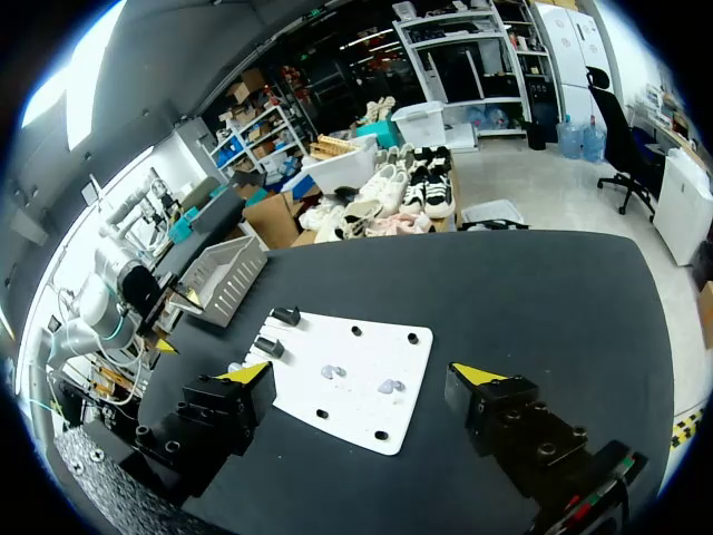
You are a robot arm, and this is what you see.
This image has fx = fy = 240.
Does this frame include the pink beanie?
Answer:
No.
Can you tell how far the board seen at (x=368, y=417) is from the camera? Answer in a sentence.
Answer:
I'd estimate 9.2 inches.
